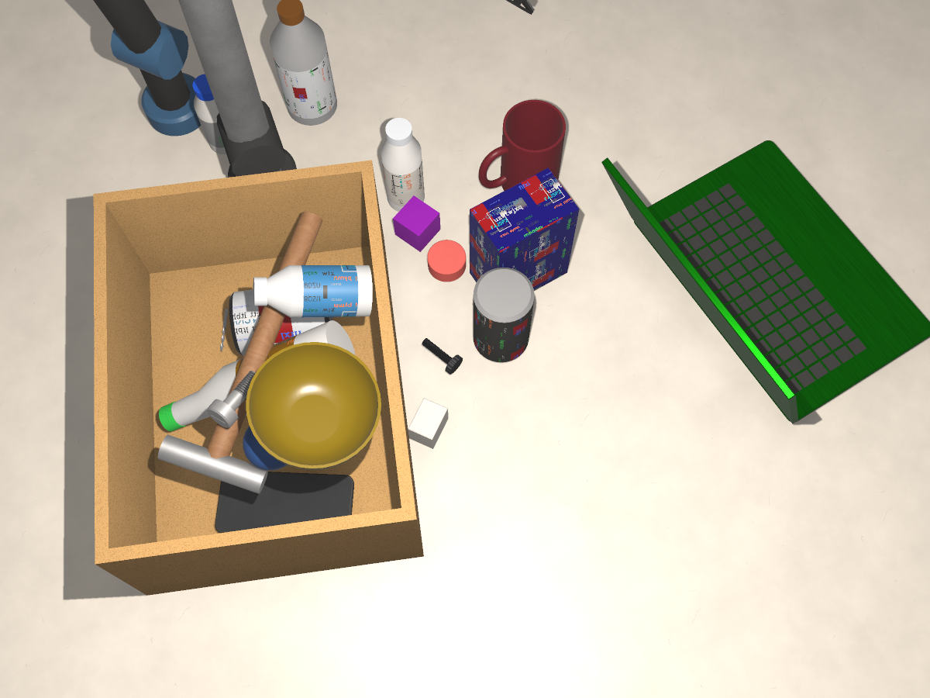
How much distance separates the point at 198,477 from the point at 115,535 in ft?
0.586

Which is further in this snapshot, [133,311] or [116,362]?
[133,311]

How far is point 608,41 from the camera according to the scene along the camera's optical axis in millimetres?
1409

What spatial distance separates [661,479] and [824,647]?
24.1 cm

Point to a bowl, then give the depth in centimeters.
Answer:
[313,406], 107.9 centimeters

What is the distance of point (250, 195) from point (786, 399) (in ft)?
1.978

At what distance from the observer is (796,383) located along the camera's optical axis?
3.949ft

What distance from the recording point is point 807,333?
1.228 meters

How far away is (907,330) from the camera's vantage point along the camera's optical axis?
123.0 centimetres

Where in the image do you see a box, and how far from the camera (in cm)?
(525, 230), 112.3 cm

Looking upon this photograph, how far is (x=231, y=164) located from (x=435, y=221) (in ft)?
0.816

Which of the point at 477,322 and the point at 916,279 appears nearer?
the point at 477,322

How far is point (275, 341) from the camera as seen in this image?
3.878ft

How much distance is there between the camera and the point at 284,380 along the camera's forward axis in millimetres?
1073

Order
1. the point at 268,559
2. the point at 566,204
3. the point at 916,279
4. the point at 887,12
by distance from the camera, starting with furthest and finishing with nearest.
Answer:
the point at 887,12 → the point at 916,279 → the point at 566,204 → the point at 268,559

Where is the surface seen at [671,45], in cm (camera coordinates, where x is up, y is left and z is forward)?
(40.7, -27.7, 140.6)

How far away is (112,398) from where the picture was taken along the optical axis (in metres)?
1.051

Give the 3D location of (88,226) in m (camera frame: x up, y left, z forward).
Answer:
(0.152, 0.467, 1.302)

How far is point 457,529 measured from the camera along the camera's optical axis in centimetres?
115.3
